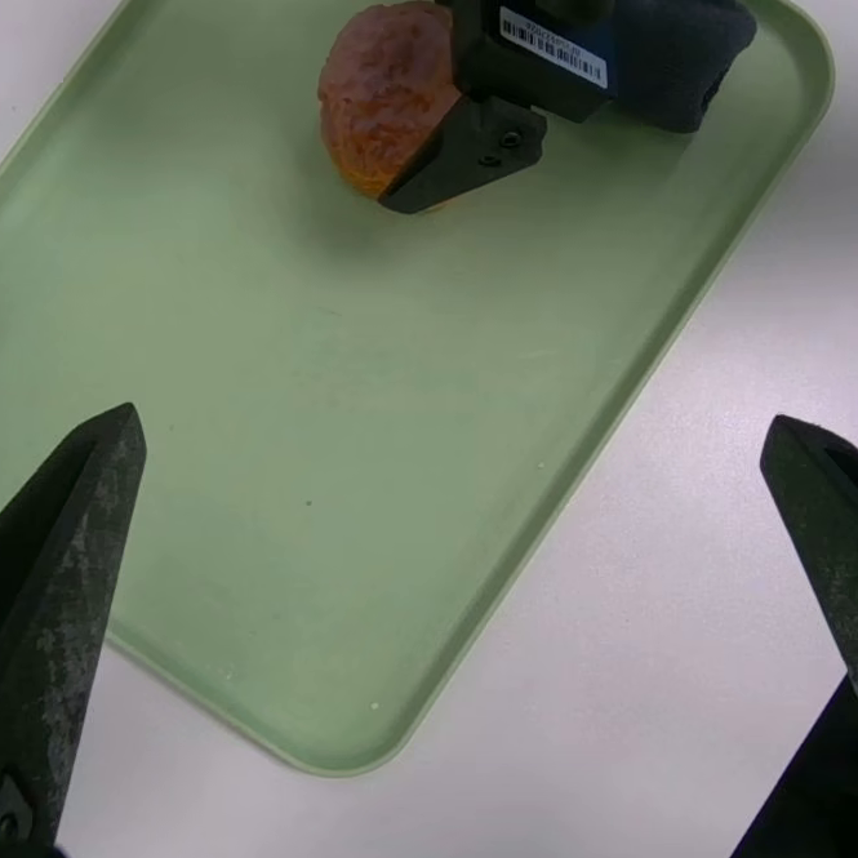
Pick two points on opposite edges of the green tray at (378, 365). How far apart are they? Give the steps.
Real size ≈ 27.4 cm
Edge pixels: (75, 69), (608, 431)
Size in the image = √((608 − 75)² + (431 − 69)²) = 644 px
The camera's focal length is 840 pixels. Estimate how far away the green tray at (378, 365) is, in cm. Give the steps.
Distance from the camera = focal length × real size ÷ size in the image = 840 × 27.4 ÷ 644 = 35.7 cm
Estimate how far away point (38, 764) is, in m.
0.084
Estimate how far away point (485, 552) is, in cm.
34.8
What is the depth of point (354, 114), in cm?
30.7
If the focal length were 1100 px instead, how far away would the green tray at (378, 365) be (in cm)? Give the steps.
Distance from the camera = focal length × real size ÷ size in the image = 1100 × 27.4 ÷ 644 = 46.8 cm
